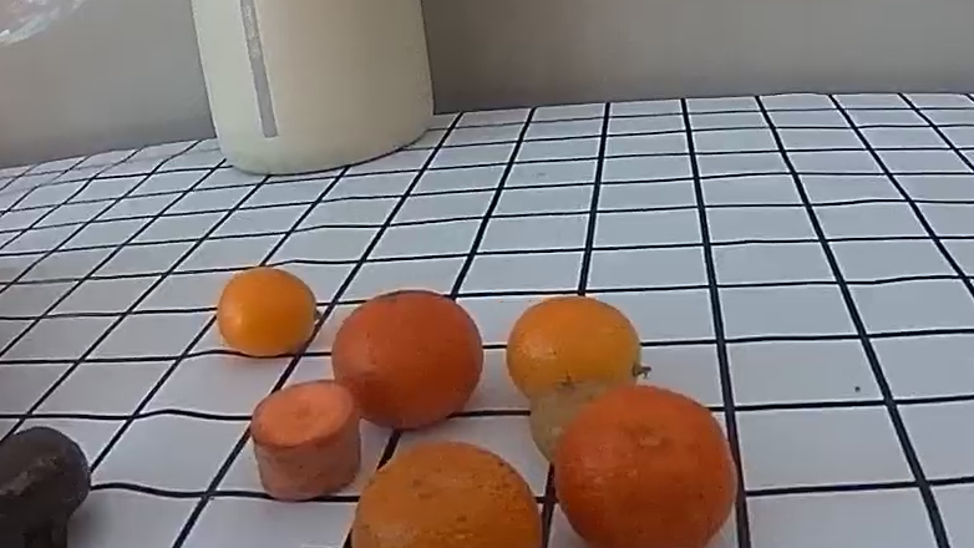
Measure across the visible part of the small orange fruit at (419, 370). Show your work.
Physical size: about 3.9 cm
Edge pixels: (368, 301), (451, 413)
Size in pixels = sqrt((451 - 368)^2 + (413 - 301)^2) = 139 px
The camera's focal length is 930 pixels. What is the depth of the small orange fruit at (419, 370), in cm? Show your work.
Distance = focal length * physical size / size in pixels = 930 * 3.9 / 139 = 26.1 cm
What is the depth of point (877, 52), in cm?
55.1
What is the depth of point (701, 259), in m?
0.347
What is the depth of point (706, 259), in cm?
35.0
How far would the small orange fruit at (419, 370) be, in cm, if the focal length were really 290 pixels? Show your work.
Distance = focal length * physical size / size in pixels = 290 * 3.9 / 139 = 8.1 cm
